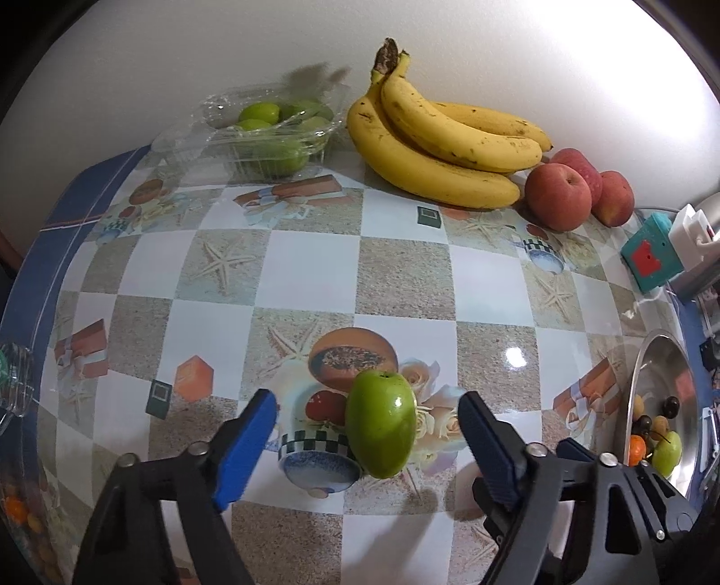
> Find the depth of the spot at pixel (229,104). Roughly is fine. Answer in a sentence.
From the lens, the spot at pixel (229,104) is about 229 millimeters away.
> Between the spot at pixel (229,104) and the spot at pixel (330,365), what's the distance? Roughly is fine. Answer in a sentence.
The 3D distance between the spot at pixel (229,104) and the spot at pixel (330,365) comes to 324 millimeters.
> From this vantage point, how far off is the spot at pixel (505,159)? Roughly is fine. Answer in a sentence.
Relative to the camera, the spot at pixel (505,159) sits at a depth of 186 millimeters.
> Which object, the spot at pixel (225,223) or the spot at pixel (330,365), has more distance to the camera? Answer in a sentence.
Out of the spot at pixel (225,223) and the spot at pixel (330,365), the one further from the camera is the spot at pixel (225,223).
> I want to know how far the spot at pixel (443,331) is from the spot at pixel (459,527). Roughly is fine. Answer in a sentence.
The actual distance between the spot at pixel (443,331) and the spot at pixel (459,527) is close to 129 millimeters.
> Looking from the camera, how much further away is the spot at pixel (511,182) than the spot at pixel (443,331)? Roughly is fine. Answer in a sentence.
The spot at pixel (511,182) is farther from the camera than the spot at pixel (443,331) by 35 millimeters.
> For the log: distance between the spot at pixel (505,159) and the spot at pixel (511,182)? Roughly is fine. Answer in a sentence.
The distance separating the spot at pixel (505,159) and the spot at pixel (511,182) is roughly 31 millimeters.
